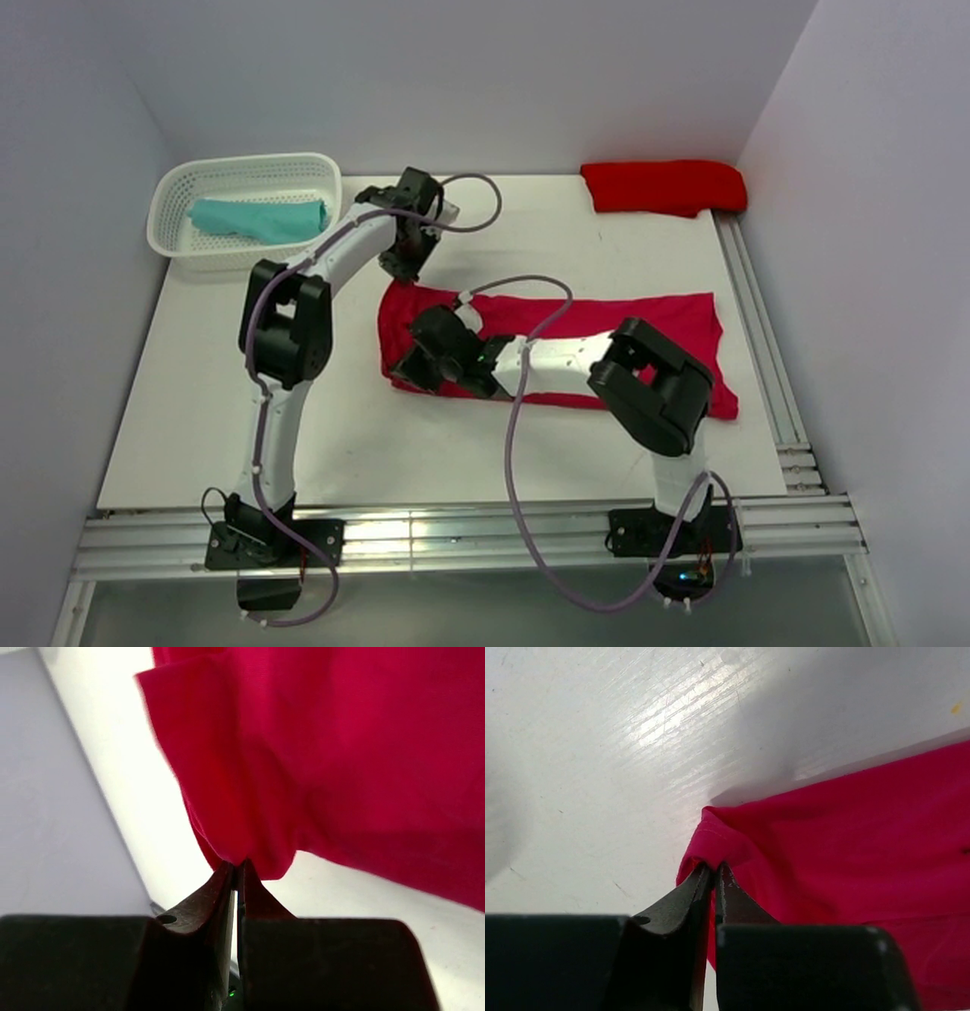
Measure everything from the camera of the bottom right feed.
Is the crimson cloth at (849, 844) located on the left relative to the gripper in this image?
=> No.
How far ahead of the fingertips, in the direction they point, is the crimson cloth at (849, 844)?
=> The forward distance from the fingertips along the gripper's axis to the crimson cloth at (849, 844) is 1.8 cm.
